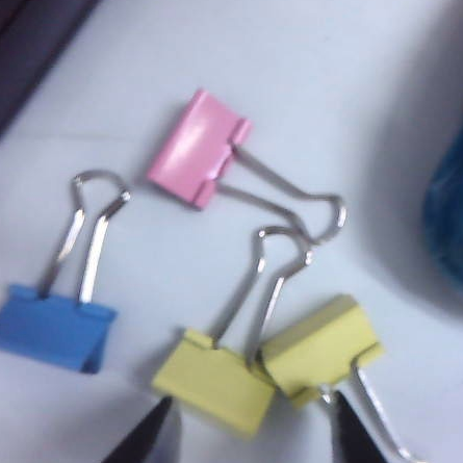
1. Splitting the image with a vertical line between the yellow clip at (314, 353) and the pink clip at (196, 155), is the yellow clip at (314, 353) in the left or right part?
right
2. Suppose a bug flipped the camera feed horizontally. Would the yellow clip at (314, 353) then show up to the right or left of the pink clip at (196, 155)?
left
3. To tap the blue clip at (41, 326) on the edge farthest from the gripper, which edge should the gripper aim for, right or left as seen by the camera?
left
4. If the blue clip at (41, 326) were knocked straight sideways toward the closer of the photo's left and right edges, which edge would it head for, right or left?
left
